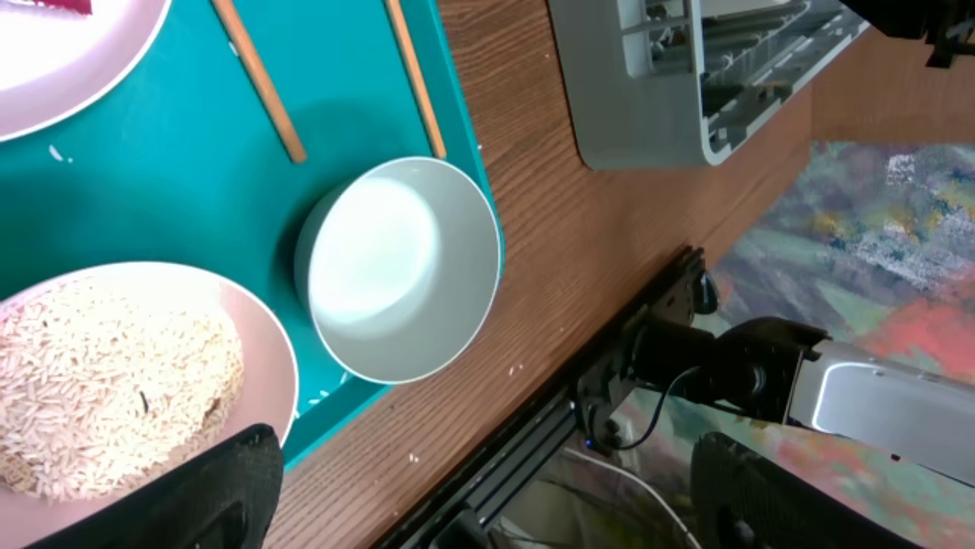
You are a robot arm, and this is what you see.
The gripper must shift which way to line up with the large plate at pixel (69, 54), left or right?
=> Left, no doubt.
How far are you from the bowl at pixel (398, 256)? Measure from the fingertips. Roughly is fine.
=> Roughly 0.22 m.
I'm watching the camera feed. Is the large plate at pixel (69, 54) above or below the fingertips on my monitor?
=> In the frame, the large plate at pixel (69, 54) is above the fingertips.
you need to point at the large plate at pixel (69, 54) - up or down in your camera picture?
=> Direction: up.
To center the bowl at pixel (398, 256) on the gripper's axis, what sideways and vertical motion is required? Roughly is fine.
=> Move 0.05 m left and 0.05 m down.
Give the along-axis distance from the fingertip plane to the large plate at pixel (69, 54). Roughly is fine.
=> 0.13 m from the fingertips.
